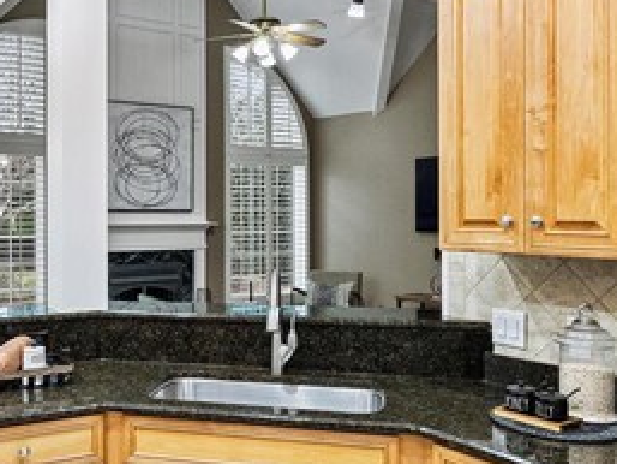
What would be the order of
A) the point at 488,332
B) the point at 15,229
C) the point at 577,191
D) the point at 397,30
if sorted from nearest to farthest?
the point at 577,191 → the point at 488,332 → the point at 15,229 → the point at 397,30

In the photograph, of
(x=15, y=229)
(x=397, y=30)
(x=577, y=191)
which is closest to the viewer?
(x=577, y=191)

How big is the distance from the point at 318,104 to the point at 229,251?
1.97m

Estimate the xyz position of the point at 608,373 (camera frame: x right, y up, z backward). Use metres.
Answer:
(0.78, -0.37, -2.26)

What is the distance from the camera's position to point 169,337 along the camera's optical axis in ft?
9.70

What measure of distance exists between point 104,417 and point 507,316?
52.7 inches

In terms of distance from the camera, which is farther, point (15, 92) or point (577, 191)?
point (15, 92)

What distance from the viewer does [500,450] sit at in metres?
2.03

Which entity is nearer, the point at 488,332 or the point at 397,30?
the point at 488,332

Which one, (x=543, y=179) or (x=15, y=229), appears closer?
(x=543, y=179)

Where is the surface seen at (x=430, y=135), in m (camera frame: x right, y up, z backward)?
(1.15, 0.95, -7.95)

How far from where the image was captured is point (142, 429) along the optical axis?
2.36 metres

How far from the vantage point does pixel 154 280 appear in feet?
21.8

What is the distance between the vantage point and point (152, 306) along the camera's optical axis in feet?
10.5

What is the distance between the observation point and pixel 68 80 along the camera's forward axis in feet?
9.77

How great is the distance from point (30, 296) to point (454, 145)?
4947 millimetres

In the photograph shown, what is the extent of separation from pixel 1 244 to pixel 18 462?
4.45m

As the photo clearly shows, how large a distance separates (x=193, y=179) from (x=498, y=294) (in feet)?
14.0

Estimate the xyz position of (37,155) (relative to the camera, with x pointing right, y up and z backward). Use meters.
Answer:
(-2.35, 0.67, -6.50)

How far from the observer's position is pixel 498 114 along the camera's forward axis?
93.4 inches

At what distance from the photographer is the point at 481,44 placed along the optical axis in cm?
241

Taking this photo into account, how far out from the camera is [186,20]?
21.7 feet

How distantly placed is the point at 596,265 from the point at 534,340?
32 centimetres
